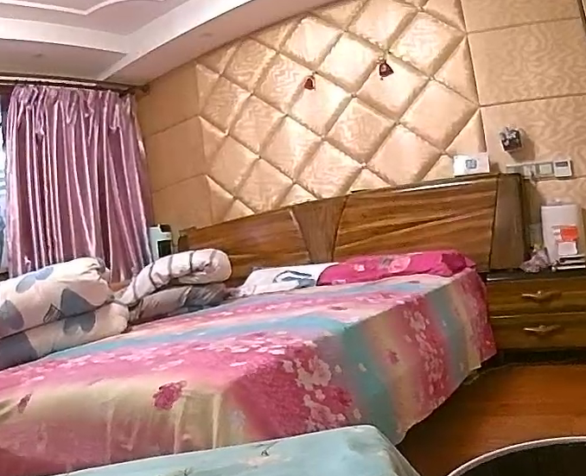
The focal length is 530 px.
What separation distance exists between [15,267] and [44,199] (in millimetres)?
430

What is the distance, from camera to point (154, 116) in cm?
361.7

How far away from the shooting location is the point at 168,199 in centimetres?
355.4

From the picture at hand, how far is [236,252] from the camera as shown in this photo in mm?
3135

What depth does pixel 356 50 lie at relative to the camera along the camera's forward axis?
113.80 inches

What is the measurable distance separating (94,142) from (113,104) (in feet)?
1.15

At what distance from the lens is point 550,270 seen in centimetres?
211.6

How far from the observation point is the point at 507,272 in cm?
227.3

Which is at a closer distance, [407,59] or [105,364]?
[105,364]

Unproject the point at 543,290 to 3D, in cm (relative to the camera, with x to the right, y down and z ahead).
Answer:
(105.5, 18.9, 209.6)

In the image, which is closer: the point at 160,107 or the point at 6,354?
the point at 6,354

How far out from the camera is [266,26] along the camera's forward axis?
10.393 ft

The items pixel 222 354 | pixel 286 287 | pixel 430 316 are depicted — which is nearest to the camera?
pixel 222 354

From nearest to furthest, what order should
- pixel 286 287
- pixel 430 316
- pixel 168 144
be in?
pixel 430 316, pixel 286 287, pixel 168 144

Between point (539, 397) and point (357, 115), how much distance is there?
5.904 feet

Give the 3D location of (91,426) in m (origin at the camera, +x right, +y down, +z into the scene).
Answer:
(-0.415, 0.344, 0.969)

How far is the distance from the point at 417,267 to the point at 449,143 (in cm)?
82.2

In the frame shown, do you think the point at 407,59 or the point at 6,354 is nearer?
the point at 6,354

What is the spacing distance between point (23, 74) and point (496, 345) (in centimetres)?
307.4

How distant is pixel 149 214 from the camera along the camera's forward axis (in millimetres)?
3593

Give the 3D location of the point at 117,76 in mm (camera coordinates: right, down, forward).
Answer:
(-1199, -1148, 3398)

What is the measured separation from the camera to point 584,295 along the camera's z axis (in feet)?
6.61

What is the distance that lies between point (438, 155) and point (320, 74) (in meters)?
0.86
